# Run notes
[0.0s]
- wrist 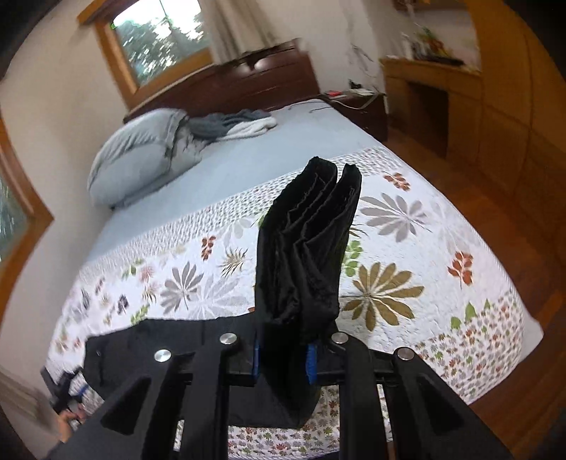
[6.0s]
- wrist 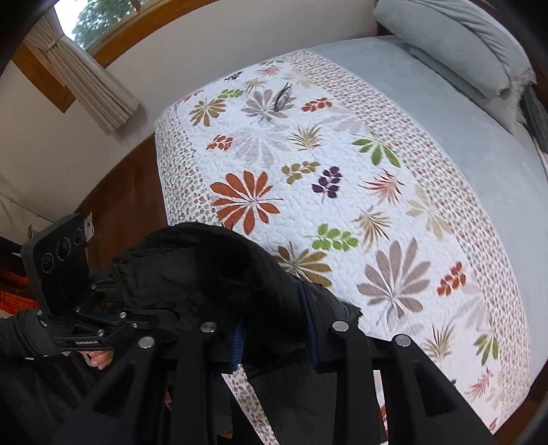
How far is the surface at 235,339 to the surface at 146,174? A straight line from the surface at 235,339 to the surface at 146,174 would be 1643 mm long.
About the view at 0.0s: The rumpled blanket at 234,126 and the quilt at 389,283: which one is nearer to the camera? Of the rumpled blanket at 234,126 and the quilt at 389,283, the one in front from the camera's view is the quilt.
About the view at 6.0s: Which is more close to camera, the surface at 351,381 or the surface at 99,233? For the surface at 351,381 versus the surface at 99,233, closer to the camera is the surface at 351,381.
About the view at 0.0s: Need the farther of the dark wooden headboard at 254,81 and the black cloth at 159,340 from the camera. Of the two, the dark wooden headboard at 254,81 and the black cloth at 159,340, the farther is the dark wooden headboard.
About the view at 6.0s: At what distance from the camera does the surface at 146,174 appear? Relative to the camera, the surface at 146,174 sits at a depth of 1333 mm.
